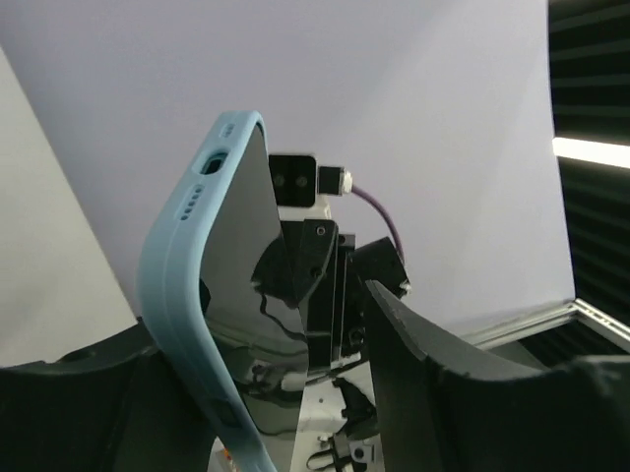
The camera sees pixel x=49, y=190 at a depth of 0.56 m.
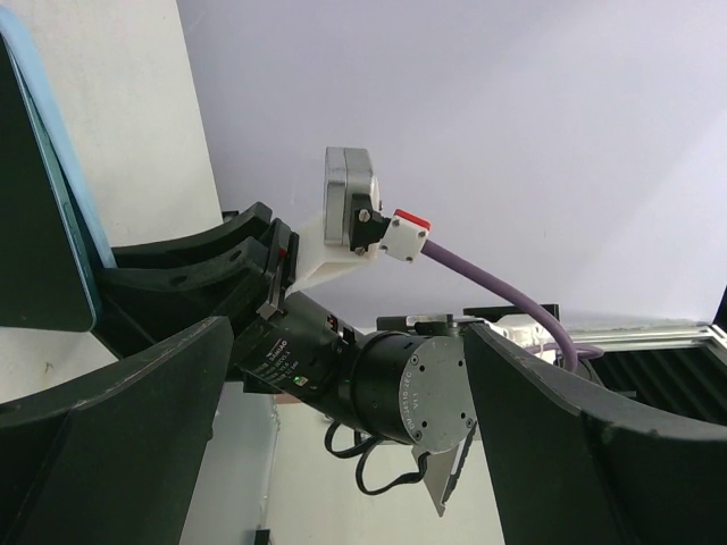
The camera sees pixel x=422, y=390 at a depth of 0.22 m.
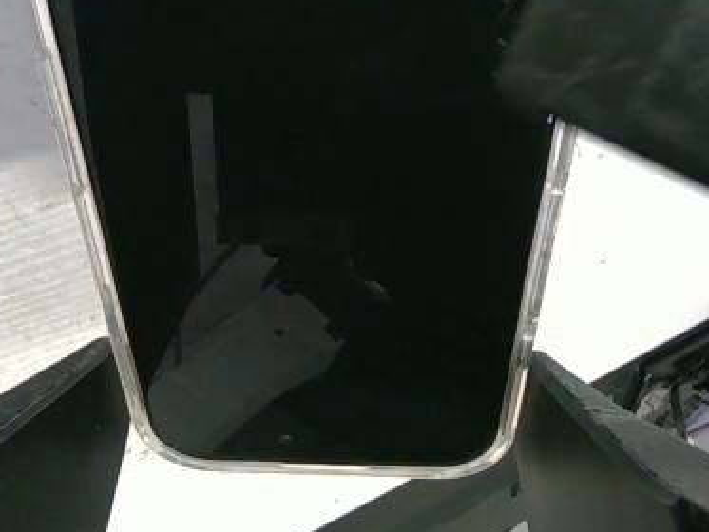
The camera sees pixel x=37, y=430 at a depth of 0.10 m.
